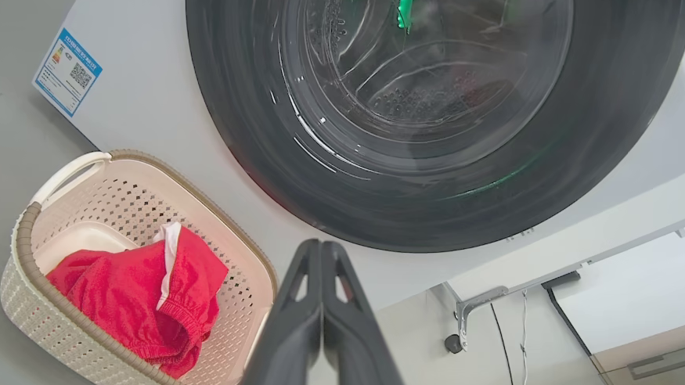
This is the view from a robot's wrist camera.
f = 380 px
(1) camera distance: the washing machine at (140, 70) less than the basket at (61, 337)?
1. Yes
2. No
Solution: 2
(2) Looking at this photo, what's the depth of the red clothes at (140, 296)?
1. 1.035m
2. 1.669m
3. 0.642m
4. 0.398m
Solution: 4
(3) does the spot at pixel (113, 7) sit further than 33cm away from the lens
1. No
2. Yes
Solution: 2
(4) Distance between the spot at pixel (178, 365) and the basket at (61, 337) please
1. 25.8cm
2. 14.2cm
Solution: 2
